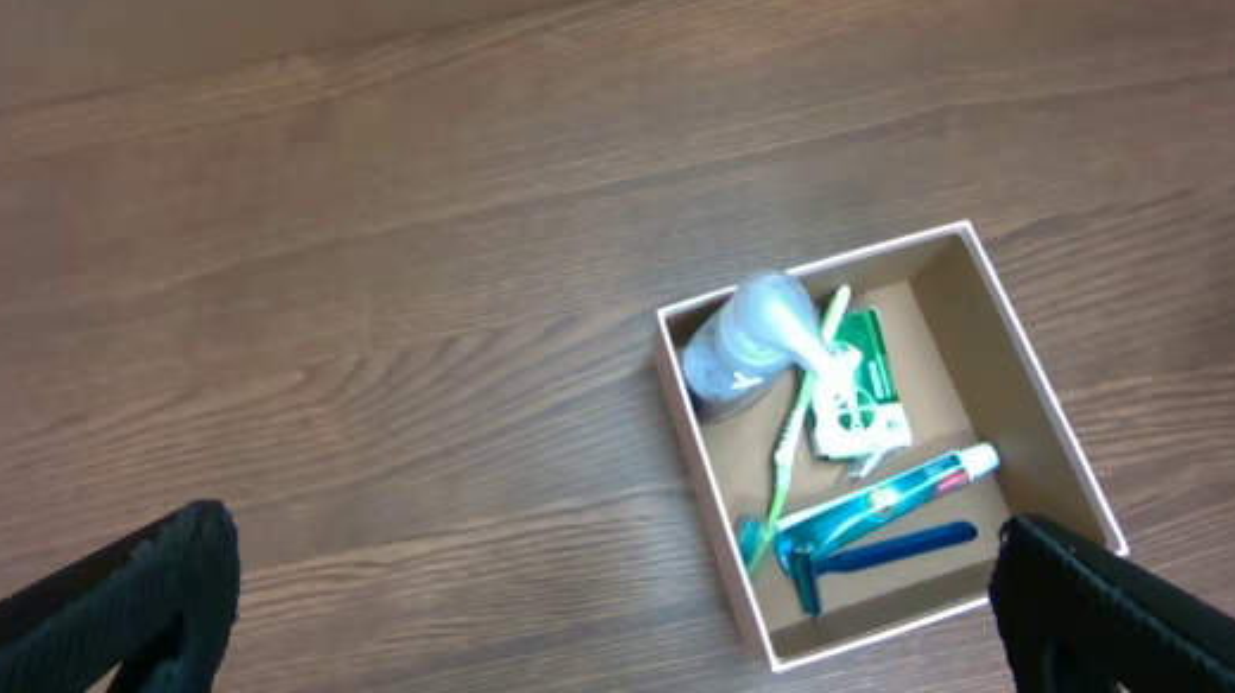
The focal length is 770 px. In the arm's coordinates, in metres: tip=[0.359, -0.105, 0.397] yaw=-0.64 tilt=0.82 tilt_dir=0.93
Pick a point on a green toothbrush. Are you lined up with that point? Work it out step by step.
Green toothbrush: pixel (787, 447)
Spot straight below the gripper: (619, 557)
Gap right in the image: about 0.101 m
Gap up in the image: about 0.064 m
Image right, in the arm's axes = (cos(yaw), sin(yaw)) = (cos(-0.64), sin(-0.64)) = (0.802, -0.597)
Image up, in the arm's axes = (-sin(yaw), cos(yaw)) = (0.597, 0.802)
Move = gap right * image right + gap up * image up = 0.101 * (0.802, -0.597) + 0.064 * (0.597, 0.802) = (0.119, -0.009) m
Goal = tip + move = (0.359, -0.105) + (0.119, -0.009) = (0.478, -0.114) m
Length of the move = sqrt(0.119^2 + (-0.009)^2) = 0.119 m
Lined up (within 0.02 m)? 0.119 >= 0.02, so no
